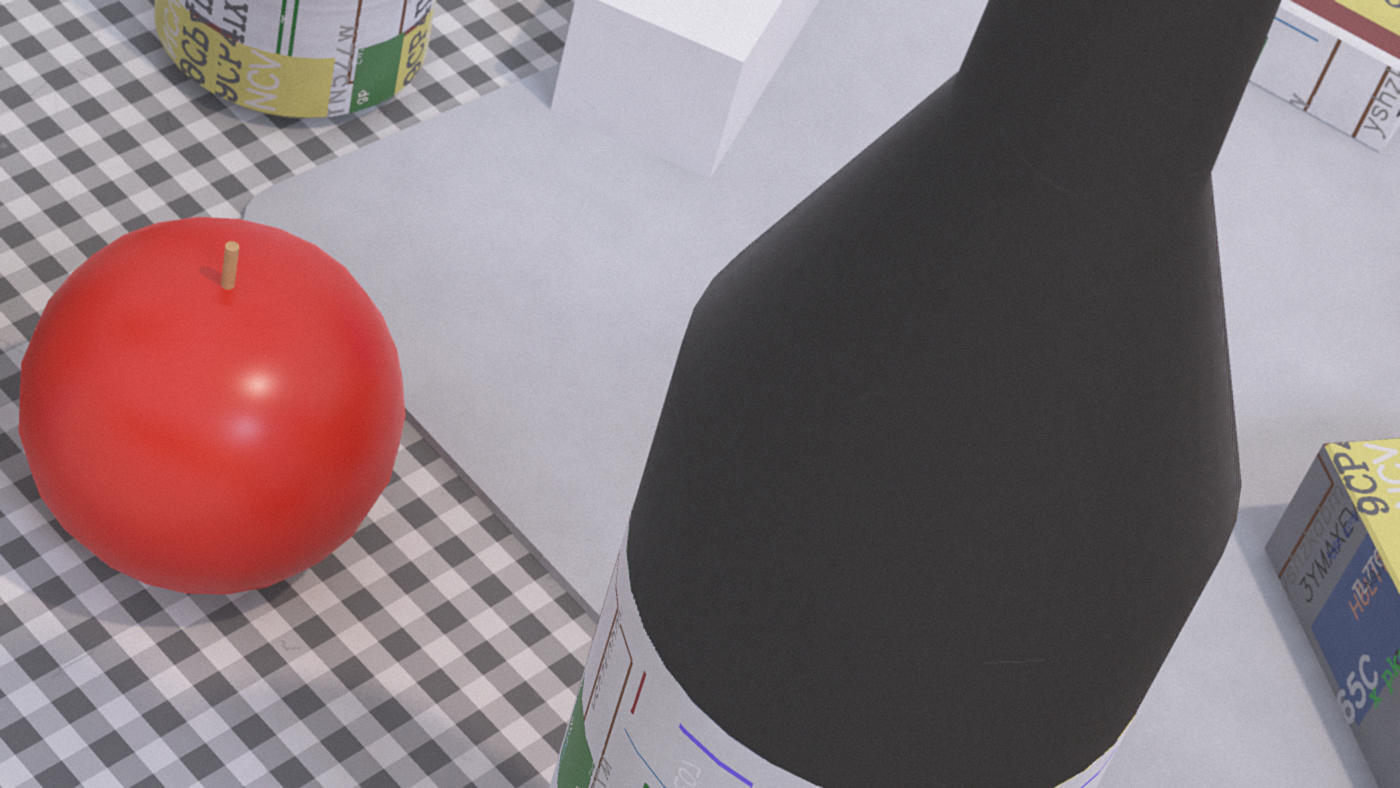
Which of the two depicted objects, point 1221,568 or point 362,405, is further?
point 1221,568

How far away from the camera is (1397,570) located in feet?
1.873

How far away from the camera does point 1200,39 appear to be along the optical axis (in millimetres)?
304

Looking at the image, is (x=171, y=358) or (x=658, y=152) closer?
(x=171, y=358)

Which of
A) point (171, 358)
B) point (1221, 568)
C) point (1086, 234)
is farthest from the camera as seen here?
point (1221, 568)

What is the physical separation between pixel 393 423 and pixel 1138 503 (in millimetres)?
224

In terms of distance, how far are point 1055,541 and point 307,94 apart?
0.336 m

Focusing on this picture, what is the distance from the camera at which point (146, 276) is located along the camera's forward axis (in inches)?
20.47

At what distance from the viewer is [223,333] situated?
51.3 centimetres

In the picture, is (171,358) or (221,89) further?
(221,89)

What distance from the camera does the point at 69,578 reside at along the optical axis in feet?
1.811

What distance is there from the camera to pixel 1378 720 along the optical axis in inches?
22.77

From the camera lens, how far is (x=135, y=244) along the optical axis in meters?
0.529

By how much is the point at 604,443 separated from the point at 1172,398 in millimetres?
272

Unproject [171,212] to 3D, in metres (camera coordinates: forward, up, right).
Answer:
(0.622, 0.040, -0.116)

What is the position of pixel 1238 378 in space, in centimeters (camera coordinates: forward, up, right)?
(65.3, 0.4, 12.4)

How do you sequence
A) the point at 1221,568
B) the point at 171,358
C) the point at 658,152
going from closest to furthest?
the point at 171,358 < the point at 1221,568 < the point at 658,152

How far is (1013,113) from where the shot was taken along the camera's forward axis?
0.317 m

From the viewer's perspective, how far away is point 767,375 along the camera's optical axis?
1.141ft

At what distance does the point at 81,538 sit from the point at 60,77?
15.3 centimetres

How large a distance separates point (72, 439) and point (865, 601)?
218mm

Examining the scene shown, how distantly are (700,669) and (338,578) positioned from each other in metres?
0.208

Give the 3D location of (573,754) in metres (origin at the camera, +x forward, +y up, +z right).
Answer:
(0.420, -0.053, -0.019)
